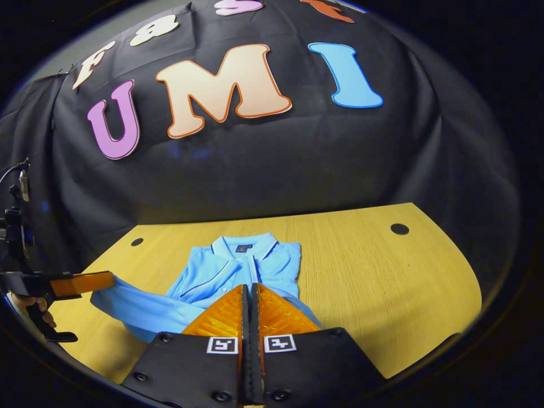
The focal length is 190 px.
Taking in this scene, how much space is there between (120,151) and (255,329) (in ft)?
2.05

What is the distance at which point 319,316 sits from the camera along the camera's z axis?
0.23 m

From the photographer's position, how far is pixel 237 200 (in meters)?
0.54

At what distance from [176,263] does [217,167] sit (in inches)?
12.40

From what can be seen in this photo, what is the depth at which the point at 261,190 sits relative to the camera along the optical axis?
517 mm

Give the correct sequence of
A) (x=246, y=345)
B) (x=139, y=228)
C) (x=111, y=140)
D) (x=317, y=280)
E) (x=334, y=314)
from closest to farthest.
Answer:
(x=246, y=345) → (x=334, y=314) → (x=317, y=280) → (x=111, y=140) → (x=139, y=228)

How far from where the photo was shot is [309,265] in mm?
353

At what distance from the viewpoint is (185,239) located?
48.7 cm

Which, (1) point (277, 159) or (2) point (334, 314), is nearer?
(2) point (334, 314)

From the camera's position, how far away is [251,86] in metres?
0.38

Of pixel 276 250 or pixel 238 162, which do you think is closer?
pixel 276 250

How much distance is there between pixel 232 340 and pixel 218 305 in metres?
0.04

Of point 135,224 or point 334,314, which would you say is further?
point 135,224

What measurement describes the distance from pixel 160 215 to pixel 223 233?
255 millimetres

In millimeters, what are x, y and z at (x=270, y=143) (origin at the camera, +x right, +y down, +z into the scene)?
(0, -179, 451)

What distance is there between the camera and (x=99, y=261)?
0.38 meters

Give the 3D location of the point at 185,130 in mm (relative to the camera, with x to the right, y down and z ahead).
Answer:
(-233, -238, 423)

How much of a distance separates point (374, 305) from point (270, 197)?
1.364 feet

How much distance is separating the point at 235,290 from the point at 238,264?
0.846 feet

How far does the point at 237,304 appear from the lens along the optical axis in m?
0.10

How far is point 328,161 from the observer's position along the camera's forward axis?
0.47 metres

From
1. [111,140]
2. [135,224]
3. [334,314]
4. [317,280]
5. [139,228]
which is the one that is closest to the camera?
[334,314]

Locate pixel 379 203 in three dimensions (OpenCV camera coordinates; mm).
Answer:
(369, -6, 542)
